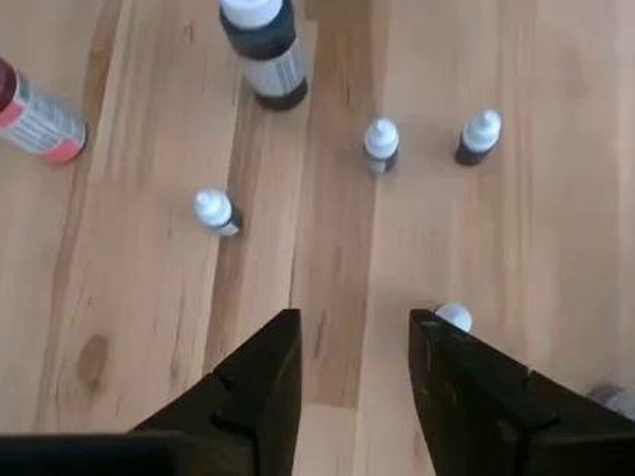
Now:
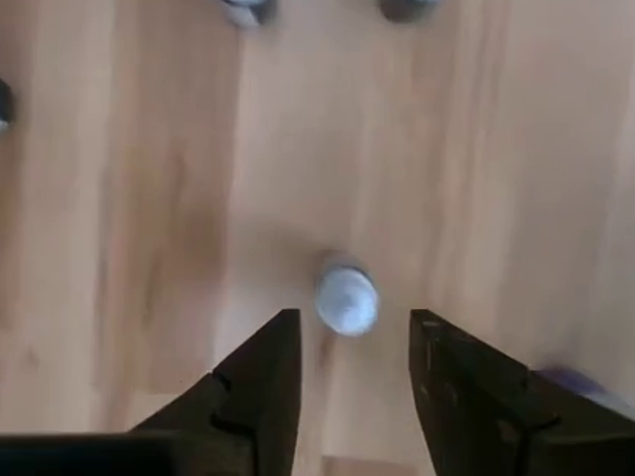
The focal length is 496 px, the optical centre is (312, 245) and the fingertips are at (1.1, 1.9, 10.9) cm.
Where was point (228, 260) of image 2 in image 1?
[368, 315]
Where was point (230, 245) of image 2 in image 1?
[369, 305]
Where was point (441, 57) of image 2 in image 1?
[494, 185]
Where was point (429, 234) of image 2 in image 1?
[499, 295]
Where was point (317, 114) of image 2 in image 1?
[421, 221]
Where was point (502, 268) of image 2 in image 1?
[552, 315]
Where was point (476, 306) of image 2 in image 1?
[537, 342]
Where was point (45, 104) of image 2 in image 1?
[259, 219]
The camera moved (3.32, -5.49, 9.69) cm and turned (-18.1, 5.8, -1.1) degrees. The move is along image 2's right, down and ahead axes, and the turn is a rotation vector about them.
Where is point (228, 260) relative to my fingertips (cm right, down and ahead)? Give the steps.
In image 1: (368, 315)
Lens distortion: small
Corrected for the turn = (368, 315) rotated by (18.1, -5.8, 1.1) degrees = (317, 157)
Disparity in y = 157 - 260 = -103 px
Pixels from centre = 157 - 245 = -88 px
Depth = (focal length · move down - pixels from centre · move ahead) / disparity = (496 · (-5.49) - (-88) · 9.69) / (-103) = (-2723.04 - (-852.72)) / (-103) = -1870.32 / (-103) = 18.2 cm
Right of the camera = (x - centre x) · depth / focal length = (228 - 312) · 18.2 / 496 = -3.1 cm
Down from the camera = (y - centre y) · depth / focal length = (260 - 245) · 18.2 / 496 = 0.6 cm
From the fingertips = (right, down, depth) - fingertips = (-3.1, 0.6, 18.2) - (1.1, 1.9, 10.9) = (-4.2, -1.3, 7.3) cm
Would closing now pinch that exact spot? no
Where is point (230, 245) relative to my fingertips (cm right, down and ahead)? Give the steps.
In image 1: (369, 305)
Lens distortion: small
Corrected for the turn = (369, 305) rotated by (18.1, -5.8, 1.1) degrees = (319, 147)
Disparity in y = 147 - 245 = -98 px
Pixels from centre = 147 - 245 = -98 px
Depth = (focal length · move down - pixels from centre · move ahead) / disparity = (496 · (-5.49) - (-98) · 9.69) / (-98) = (-2723.04 - (-949.62)) / (-98) = -1773.42 / (-98) = 18.1 cm
Right of the camera = (x - centre x) · depth / focal length = (230 - 312) · 18.1 / 496 = -3.0 cm
Down from the camera = (y - centre y) · depth / focal length = (245 - 245) · 18.1 / 496 = 0.0 cm
From the fingertips = (right, down, depth) - fingertips = (-3.0, 0.0, 18.1) - (1.1, 1.9, 10.9) = (-4.1, -1.9, 7.2) cm
Would closing now pinch that exact spot? no
